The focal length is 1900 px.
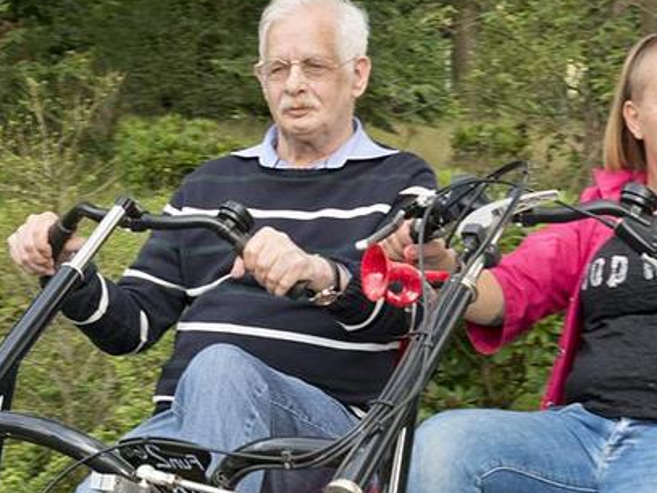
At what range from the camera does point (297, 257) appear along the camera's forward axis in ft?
11.6

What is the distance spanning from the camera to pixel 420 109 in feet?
54.6

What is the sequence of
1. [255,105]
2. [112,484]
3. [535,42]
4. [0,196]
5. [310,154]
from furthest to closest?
[255,105]
[535,42]
[0,196]
[310,154]
[112,484]

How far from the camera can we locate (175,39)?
17.6m

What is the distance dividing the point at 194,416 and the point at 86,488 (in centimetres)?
24

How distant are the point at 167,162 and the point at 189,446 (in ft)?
43.0

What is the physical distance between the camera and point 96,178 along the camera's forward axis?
6.76m

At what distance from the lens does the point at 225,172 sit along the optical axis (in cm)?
440

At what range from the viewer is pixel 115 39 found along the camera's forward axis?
1744 cm

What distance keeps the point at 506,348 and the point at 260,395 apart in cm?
232

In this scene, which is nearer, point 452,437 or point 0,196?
point 452,437

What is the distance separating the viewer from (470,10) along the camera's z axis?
36.2 feet

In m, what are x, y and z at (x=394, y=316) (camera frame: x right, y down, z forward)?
(0.14, 0.15, 4.04)

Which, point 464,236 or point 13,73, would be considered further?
point 13,73

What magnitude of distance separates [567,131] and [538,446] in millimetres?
6817

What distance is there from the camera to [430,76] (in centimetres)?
1660

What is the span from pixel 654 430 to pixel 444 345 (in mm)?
556

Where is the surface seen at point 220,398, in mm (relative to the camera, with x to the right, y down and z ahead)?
(-205, 288, 3624)

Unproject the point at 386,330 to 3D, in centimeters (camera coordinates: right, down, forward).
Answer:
(12, 18, 405)

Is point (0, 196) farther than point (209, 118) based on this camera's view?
No

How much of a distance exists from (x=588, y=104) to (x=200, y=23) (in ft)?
26.3

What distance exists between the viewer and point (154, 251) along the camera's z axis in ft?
14.3

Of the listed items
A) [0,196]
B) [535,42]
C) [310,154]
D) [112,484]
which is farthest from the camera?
[535,42]
